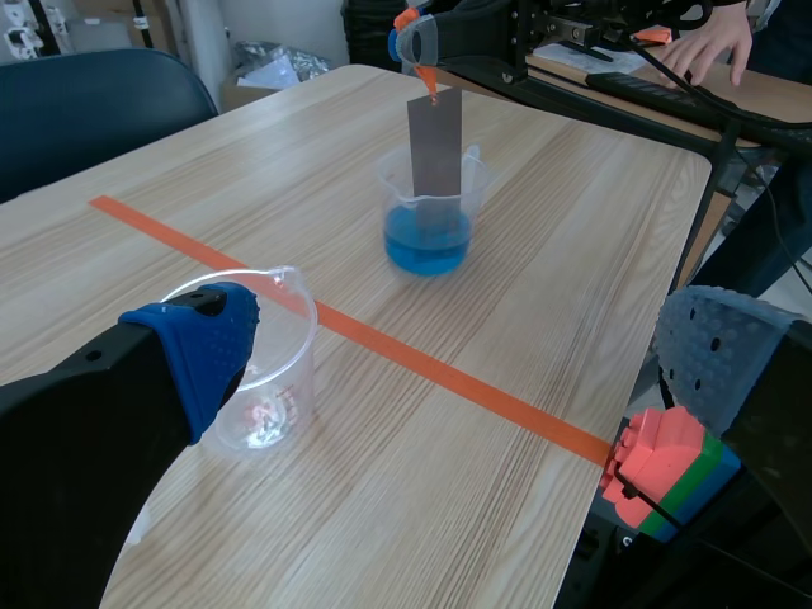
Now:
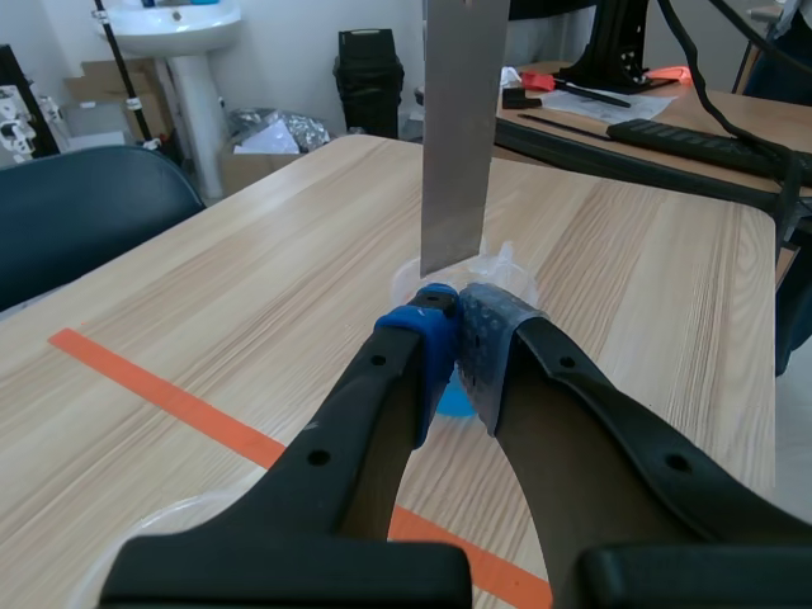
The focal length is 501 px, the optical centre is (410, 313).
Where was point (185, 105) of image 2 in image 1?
[190, 32]
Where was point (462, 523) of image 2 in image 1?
[416, 340]
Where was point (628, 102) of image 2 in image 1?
[612, 57]
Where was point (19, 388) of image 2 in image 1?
[71, 233]
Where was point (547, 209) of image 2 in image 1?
[520, 140]
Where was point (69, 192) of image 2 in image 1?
[100, 86]
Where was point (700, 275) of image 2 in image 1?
[638, 200]
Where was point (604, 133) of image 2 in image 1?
[583, 81]
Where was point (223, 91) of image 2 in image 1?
[229, 22]
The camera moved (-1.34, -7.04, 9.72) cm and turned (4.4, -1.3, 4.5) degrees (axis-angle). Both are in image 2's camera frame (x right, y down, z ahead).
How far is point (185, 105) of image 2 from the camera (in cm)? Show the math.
Same point in image 1: (190, 32)
Lens distortion: small
Corrected for the turn = (190, 32) rotated by (-4.4, 1.3, -4.5) degrees = (192, 100)
Parallax in x = 192 - 185 = 7 px, too small to triangulate
Depth by eye ≈ 214.0 cm
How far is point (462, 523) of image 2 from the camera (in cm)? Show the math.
Same point in image 1: (416, 340)
Lens distortion: small
Corrected for the turn = (416, 340) rotated by (-4.4, 1.3, -4.5) degrees = (431, 378)
Parallax in y = 378 - 523 = -145 px
Pixels from centre = 378 - 313 = 65 px
Depth = (focal length · move down - pixels from centre · move ahead) / parallax = (501 · (-7.04) - 65 · 9.72) / (-145) = (-3527.04 - 631.8) / (-145) = -4158.84 / (-145) = 28.7 cm
